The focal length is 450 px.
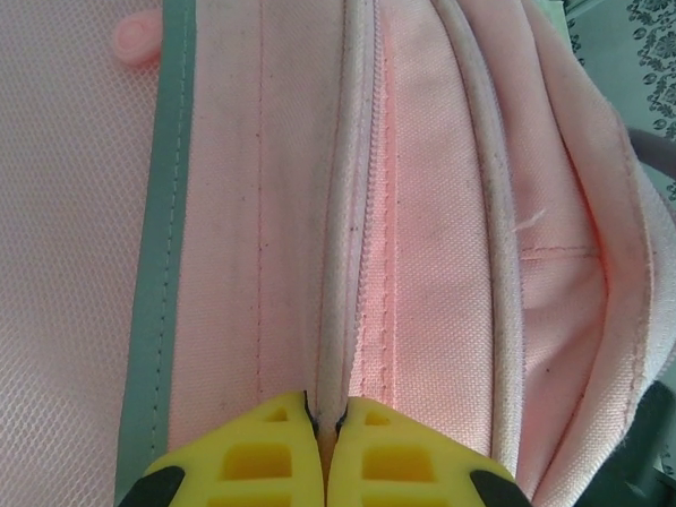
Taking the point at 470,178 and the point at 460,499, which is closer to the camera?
the point at 460,499

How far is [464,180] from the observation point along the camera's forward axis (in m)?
0.119

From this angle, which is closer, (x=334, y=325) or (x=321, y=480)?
(x=321, y=480)

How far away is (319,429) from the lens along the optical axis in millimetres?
77

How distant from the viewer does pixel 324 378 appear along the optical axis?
0.272ft

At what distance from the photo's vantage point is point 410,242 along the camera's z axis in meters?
0.114

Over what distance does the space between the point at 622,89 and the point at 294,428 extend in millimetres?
711

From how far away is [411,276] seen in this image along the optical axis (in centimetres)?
11.3

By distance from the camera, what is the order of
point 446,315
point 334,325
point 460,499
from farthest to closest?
point 446,315, point 334,325, point 460,499

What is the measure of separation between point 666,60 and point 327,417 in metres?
0.695

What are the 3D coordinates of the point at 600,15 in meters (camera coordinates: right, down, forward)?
(0.360, -0.327, 0.620)

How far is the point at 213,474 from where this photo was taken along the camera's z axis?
0.203ft

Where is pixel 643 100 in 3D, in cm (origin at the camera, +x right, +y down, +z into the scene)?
(40.0, -20.1, 59.3)

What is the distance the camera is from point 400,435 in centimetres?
7.4

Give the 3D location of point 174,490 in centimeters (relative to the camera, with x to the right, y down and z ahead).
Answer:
(-2.2, 3.2, 5.8)

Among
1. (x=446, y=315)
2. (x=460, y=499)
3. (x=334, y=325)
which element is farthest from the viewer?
(x=446, y=315)

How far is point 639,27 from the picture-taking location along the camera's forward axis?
58.6 centimetres

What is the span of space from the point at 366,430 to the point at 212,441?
0.084 ft

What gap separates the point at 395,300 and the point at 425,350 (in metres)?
0.014

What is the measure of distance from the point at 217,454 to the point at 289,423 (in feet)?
0.046

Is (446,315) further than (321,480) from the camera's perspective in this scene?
Yes

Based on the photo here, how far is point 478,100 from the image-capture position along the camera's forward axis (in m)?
0.123
